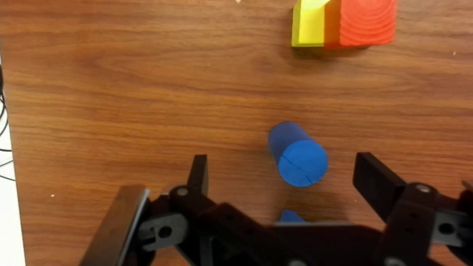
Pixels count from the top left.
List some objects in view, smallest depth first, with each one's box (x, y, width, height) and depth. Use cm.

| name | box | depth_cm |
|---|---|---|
| red block | [324, 0, 73, 48] | 15.2 |
| blue cylinder | [268, 122, 60, 65] | 16.9 |
| yellow block | [292, 0, 37, 47] | 18.3 |

